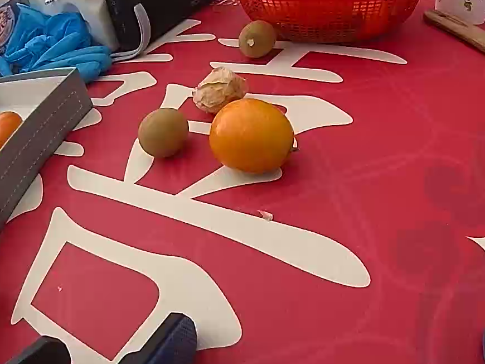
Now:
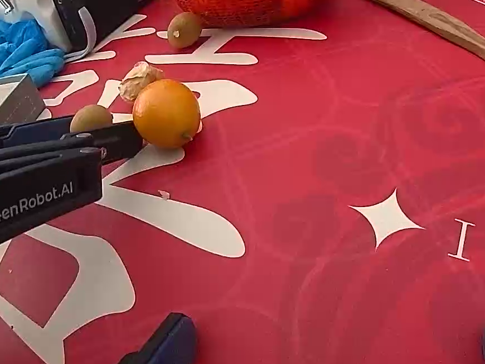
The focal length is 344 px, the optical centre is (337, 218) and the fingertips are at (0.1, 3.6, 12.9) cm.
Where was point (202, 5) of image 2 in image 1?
[280, 15]
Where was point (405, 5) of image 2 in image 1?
[474, 36]
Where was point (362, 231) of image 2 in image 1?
[481, 261]
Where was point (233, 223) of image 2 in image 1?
[353, 250]
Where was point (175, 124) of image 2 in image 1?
[275, 140]
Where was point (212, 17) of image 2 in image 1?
[287, 29]
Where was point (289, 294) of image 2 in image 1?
[422, 325]
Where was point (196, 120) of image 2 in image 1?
[291, 136]
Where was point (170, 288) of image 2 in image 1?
[285, 320]
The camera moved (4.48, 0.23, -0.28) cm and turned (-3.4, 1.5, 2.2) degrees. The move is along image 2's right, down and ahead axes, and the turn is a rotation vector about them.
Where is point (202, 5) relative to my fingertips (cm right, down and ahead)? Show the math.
In image 1: (280, 15)
Lens distortion: too large to triangulate
Estimated depth: about 19.2 cm
Right of the camera: about -9.4 cm
Down from the camera: about -14.7 cm
Offset = (right, down, depth) - fingertips = (-9.4, -14.7, 19.2) - (0.1, 3.6, 12.9) = (-9.5, -18.3, 6.3) cm
Would closing now pinch that exact spot? no
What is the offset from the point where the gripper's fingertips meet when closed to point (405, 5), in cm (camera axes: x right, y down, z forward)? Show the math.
In image 1: (474, 36)
Lens distortion: too large to triangulate
Estimated depth: about 23.0 cm
Right of the camera: about 5.3 cm
Down from the camera: about -16.7 cm
Offset = (right, down, depth) - fingertips = (5.3, -16.7, 23.0) - (0.1, 3.6, 12.9) = (5.2, -20.3, 10.1) cm
Would closing now pinch that exact spot? no
